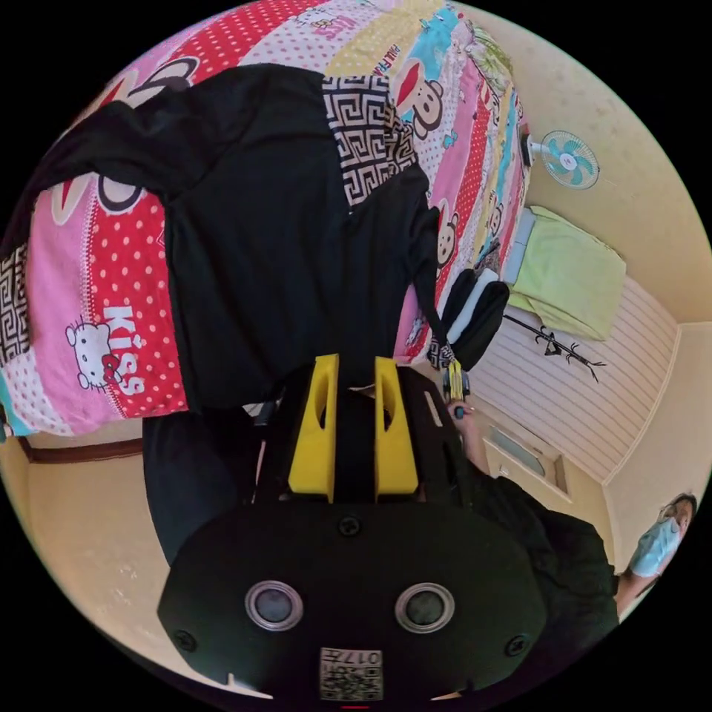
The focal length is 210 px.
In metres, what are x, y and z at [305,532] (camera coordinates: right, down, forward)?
(-0.014, 0.045, 0.044)

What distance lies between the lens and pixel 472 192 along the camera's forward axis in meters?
0.40

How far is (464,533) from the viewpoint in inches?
1.69

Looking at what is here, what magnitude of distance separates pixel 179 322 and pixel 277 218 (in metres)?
0.14

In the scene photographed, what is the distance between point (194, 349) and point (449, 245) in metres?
0.57

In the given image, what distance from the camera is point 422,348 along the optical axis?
0.60m

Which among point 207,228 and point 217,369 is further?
point 217,369

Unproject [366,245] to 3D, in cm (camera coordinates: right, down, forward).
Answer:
(1.1, -17.2, 27.5)

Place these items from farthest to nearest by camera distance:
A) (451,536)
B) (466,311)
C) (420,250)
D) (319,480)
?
(466,311)
(420,250)
(319,480)
(451,536)

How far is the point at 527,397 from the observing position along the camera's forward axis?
184.1 centimetres

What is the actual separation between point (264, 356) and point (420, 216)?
36.4cm

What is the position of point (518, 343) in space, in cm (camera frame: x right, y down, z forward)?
(168.6, -22.3, 184.0)

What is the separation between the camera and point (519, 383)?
1.90 meters

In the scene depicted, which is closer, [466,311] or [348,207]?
[348,207]

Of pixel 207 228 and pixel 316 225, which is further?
pixel 316 225

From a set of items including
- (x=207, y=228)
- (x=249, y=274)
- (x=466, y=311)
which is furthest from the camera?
(x=466, y=311)

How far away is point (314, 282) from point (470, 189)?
52.3 cm

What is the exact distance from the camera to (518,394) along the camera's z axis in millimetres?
1926

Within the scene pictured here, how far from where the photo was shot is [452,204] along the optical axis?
380mm

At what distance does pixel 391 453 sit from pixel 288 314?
0.22 m

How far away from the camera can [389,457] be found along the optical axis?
0.07 meters

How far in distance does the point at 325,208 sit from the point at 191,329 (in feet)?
0.66

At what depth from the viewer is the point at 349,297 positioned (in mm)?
302
